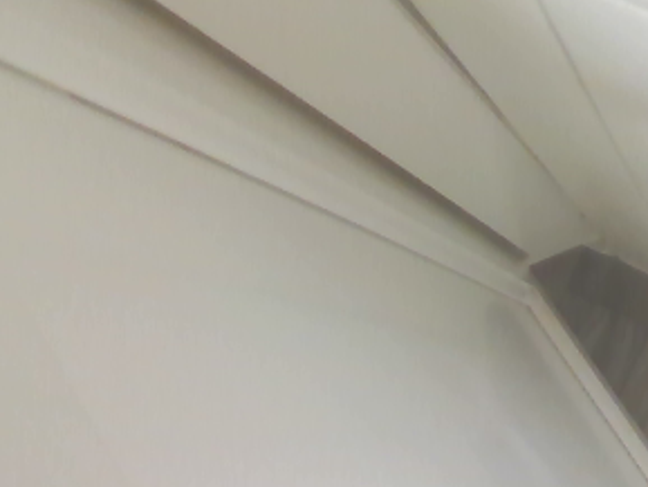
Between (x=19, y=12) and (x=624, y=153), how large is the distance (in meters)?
0.242

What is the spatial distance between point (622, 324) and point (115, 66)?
62.3 cm

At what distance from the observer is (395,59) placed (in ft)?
1.379

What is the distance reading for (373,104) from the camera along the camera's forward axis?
0.454 m

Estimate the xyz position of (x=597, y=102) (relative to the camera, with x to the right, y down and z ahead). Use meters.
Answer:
(0.079, -0.041, 0.389)

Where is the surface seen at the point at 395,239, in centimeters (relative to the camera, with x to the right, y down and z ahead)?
(2.8, -0.2, 53.3)

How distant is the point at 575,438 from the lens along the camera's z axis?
2.101 feet

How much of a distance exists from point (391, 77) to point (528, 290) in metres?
0.365

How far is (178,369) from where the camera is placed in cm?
25.3

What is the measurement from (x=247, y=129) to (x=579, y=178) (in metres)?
0.233

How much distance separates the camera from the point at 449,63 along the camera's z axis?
440 millimetres

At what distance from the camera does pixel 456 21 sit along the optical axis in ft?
1.234

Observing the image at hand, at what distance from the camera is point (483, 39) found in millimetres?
381

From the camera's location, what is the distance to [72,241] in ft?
0.820

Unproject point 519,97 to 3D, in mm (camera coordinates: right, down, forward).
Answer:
(65, -49, 450)

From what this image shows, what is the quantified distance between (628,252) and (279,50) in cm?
47.3

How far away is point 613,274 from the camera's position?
889 millimetres
